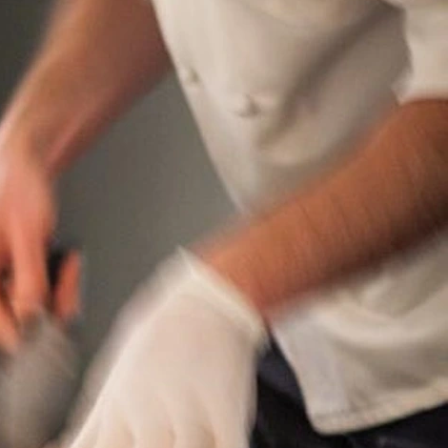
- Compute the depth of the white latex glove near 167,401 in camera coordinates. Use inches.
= 52.3
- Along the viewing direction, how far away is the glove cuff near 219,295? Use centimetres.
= 134.3
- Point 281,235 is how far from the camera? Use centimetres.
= 133.4
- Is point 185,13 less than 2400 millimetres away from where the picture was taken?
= Yes.
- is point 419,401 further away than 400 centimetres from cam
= No.
